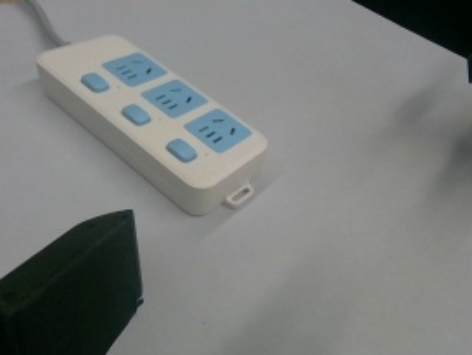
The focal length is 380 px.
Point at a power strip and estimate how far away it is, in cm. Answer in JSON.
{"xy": [180, 139], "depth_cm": 23.7}
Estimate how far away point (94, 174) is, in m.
0.241
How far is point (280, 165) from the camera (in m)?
0.290
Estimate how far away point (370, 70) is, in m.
0.427
